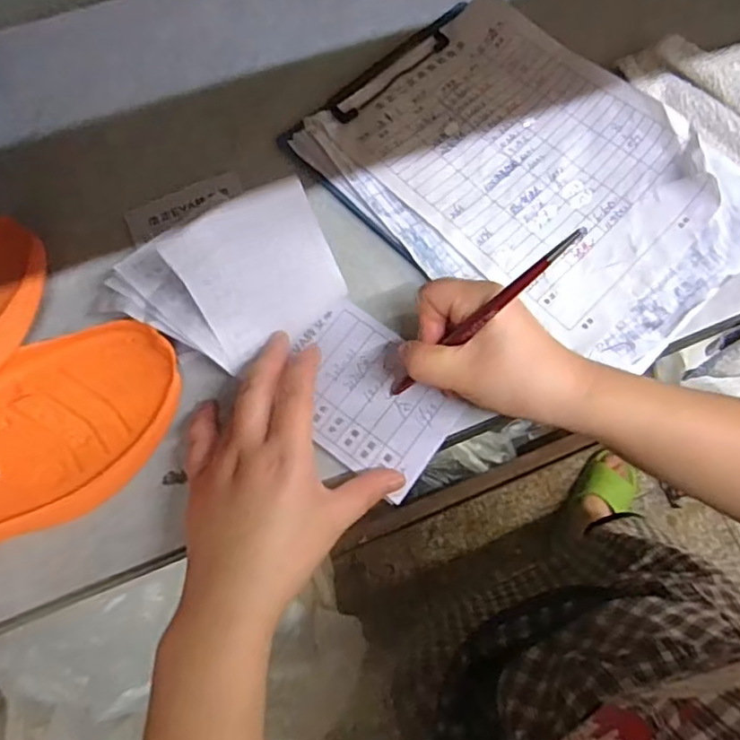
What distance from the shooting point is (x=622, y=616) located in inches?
17.58

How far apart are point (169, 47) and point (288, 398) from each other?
0.346 meters

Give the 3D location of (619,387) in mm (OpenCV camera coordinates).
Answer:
(141, 9, 345)

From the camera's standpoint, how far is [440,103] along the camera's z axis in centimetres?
46.7

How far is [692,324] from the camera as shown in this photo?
40.4 cm

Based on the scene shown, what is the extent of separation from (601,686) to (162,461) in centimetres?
29.8

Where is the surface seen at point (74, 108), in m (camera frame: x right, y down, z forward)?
(-0.240, -0.215, 0.518)

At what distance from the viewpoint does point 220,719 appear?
1.028ft

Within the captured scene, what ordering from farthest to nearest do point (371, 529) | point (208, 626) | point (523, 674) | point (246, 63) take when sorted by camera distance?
point (371, 529) > point (246, 63) > point (523, 674) > point (208, 626)

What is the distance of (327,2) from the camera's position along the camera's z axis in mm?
510

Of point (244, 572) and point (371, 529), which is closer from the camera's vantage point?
point (244, 572)

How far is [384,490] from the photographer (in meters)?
0.377

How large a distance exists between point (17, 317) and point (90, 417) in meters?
0.074

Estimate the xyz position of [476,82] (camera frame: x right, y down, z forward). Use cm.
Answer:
(8.5, -23.0, 47.0)

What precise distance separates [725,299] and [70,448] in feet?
1.434

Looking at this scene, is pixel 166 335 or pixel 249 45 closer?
pixel 166 335

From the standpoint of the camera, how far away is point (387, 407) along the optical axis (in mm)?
406

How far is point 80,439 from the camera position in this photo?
0.414m

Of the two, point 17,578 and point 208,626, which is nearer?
point 208,626

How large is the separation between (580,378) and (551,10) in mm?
353

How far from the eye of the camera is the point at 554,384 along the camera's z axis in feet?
1.129

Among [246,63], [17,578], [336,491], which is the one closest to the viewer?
[336,491]

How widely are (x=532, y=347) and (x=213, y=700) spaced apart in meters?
0.228
